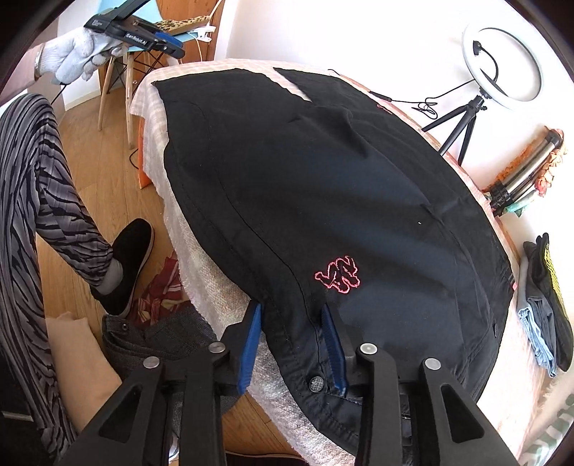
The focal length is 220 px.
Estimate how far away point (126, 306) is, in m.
0.37
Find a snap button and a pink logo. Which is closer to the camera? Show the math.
Snap button: pixel (316, 383), depth ≈ 10.4 cm
Pink logo: pixel (337, 274), depth ≈ 13.8 cm
Compare the depths: 10.4 < 13.8
Closer: snap button
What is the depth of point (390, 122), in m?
0.35
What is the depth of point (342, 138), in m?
0.20
